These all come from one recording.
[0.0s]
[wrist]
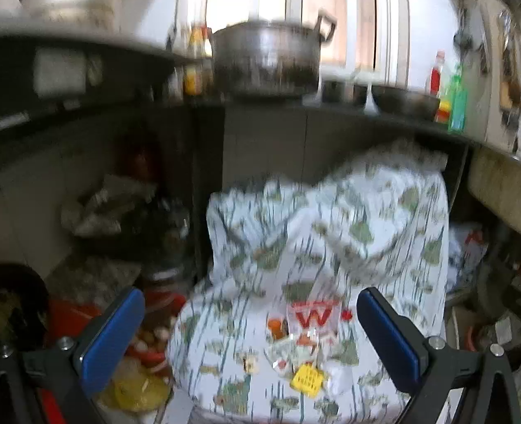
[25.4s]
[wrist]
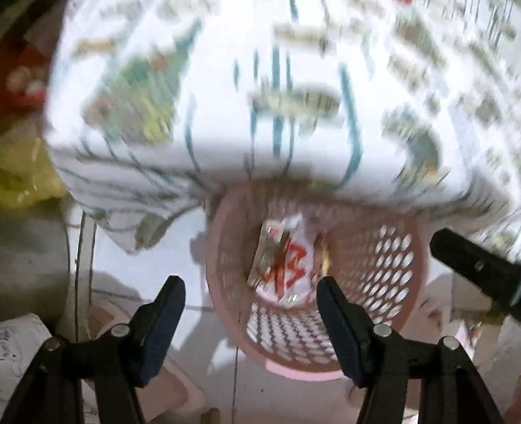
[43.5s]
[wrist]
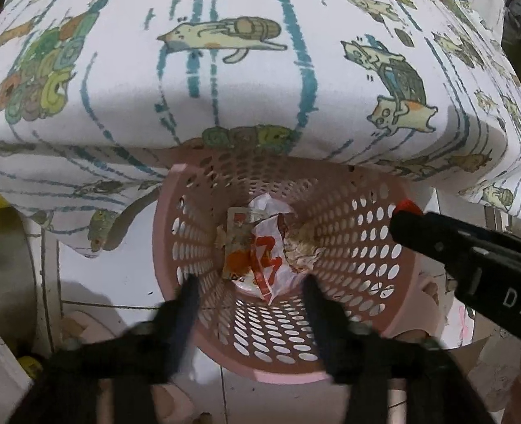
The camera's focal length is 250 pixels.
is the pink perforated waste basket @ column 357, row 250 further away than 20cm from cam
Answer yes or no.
yes
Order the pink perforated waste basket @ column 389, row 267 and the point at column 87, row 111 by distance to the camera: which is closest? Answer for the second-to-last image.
the point at column 87, row 111
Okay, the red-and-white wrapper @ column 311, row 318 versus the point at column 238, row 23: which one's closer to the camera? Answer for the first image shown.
the point at column 238, row 23
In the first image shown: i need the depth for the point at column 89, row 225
54.1cm
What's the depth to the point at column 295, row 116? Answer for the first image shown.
83.9cm
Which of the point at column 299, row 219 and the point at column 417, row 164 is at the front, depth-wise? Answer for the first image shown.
the point at column 299, row 219
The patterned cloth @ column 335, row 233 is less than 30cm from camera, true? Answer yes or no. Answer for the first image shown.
no
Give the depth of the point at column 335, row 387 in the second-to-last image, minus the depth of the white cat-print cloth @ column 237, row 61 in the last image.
31.7cm
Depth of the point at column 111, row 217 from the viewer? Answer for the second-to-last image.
23.2cm
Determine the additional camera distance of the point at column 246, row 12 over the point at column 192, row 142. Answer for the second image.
2.7cm
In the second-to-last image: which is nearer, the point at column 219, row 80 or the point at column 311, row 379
the point at column 219, row 80
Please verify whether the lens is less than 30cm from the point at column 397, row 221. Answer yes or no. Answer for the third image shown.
yes
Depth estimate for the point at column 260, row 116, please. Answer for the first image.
85.1cm
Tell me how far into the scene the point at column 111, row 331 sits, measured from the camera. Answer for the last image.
34.1cm
